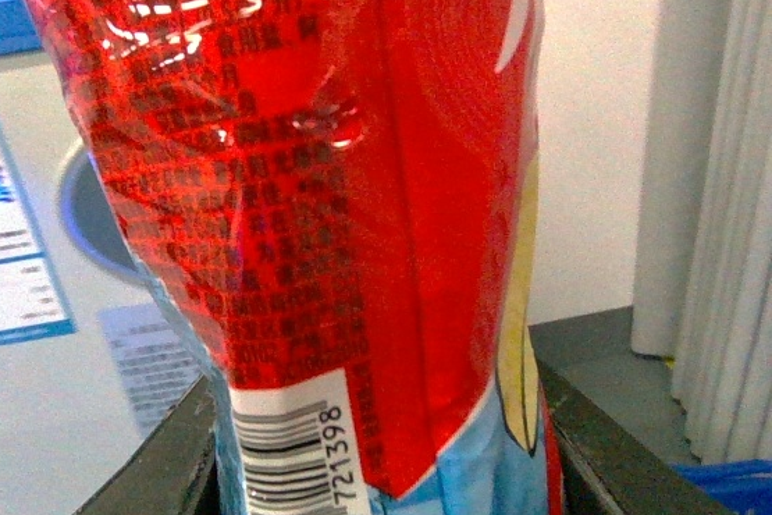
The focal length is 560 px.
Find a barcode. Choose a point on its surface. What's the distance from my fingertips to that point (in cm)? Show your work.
Where the fingertips would meet: pixel (370, 345), depth ~ 10.0 cm
Barcode: pixel (306, 492), depth ~ 6.2 cm
Ahead = object depth - fingertip depth = 6.2 - 10.0 = -3.8 cm
Right of the fingertips ~ -1.0 cm
Down from the fingertips ~ 0.8 cm
Total distance = sqrt(ahead**2 + right**2 + down**2) = sqrt((-3.8)**2 + (-1.0)**2 + 0.8**2) = 4.0 cm
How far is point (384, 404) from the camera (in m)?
0.063
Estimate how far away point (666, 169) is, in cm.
72.7
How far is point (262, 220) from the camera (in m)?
0.061
